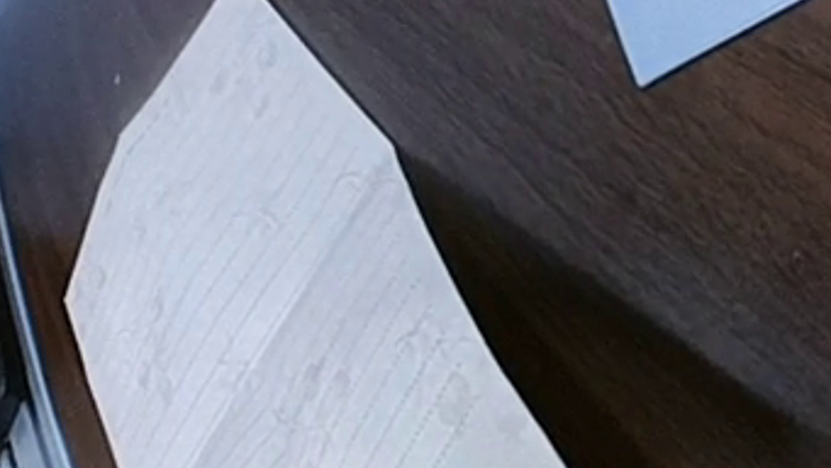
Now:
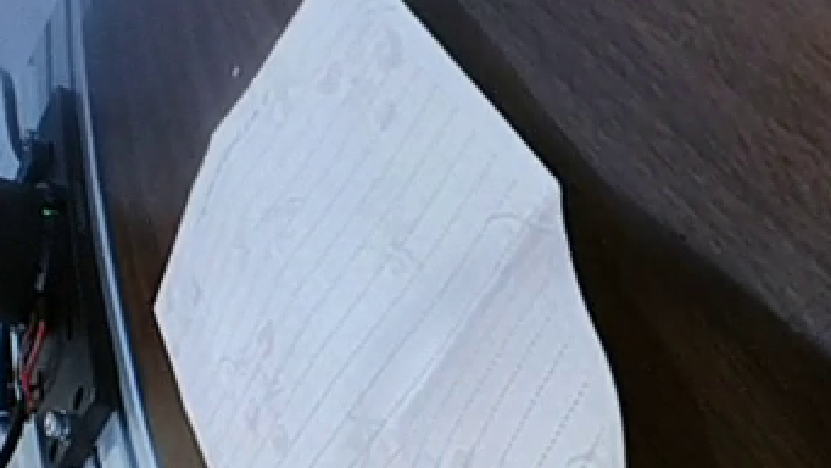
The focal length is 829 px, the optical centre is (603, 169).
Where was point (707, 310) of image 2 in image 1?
[487, 208]
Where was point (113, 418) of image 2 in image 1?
[23, 409]
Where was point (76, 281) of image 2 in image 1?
out of view
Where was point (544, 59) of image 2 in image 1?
[362, 31]
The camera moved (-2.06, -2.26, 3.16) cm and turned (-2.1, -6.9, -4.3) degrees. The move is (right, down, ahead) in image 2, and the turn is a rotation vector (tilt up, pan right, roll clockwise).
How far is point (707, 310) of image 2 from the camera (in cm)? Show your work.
Match in image 1: (487, 208)
Lens distortion: small
With the camera's turn undone = (487, 208) rotated by (2.1, 6.9, 4.3) degrees = (586, 172)
Disparity in y = 172 - 310 = -138 px
Pixels from centre = 172 - 169 = 3 px
Depth = (focal length * move down - pixels from centre * move ahead) / disparity = (829 * (-2.26) - 3 * 3.16) / (-138) = (-1873.54 - 9.48) / (-138) = -1883.02 / (-138) = 13.6 cm
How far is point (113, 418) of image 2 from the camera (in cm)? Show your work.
Match in image 1: (23, 409)
Lens distortion: too large to triangulate
Depth ≈ 25.2 cm
